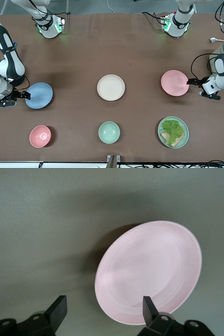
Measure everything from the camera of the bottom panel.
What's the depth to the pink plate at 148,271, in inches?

10.1 inches or so.

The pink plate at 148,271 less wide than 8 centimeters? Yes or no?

no

